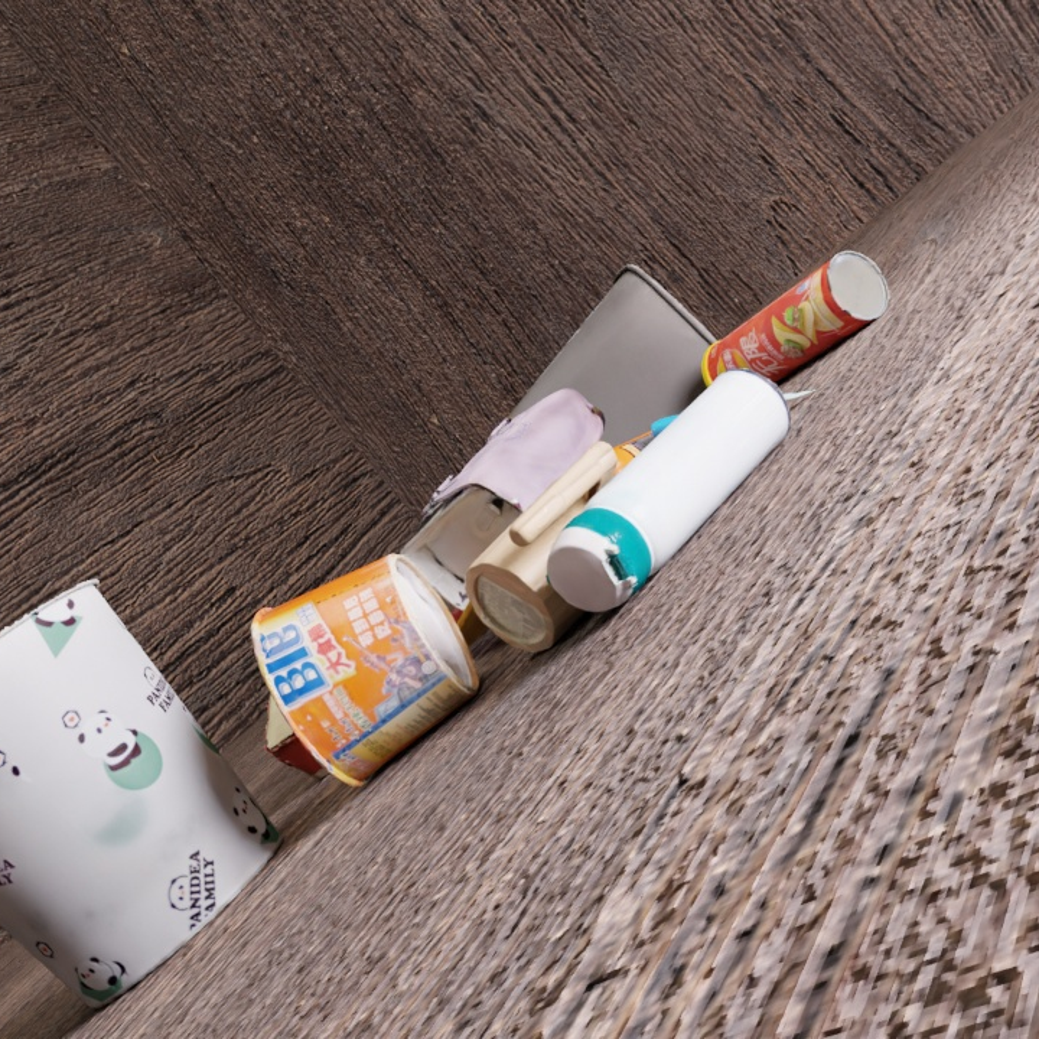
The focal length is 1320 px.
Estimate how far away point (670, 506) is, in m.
0.860
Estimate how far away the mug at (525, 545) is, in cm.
92.0
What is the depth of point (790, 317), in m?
1.252
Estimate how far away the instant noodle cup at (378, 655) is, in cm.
97.1
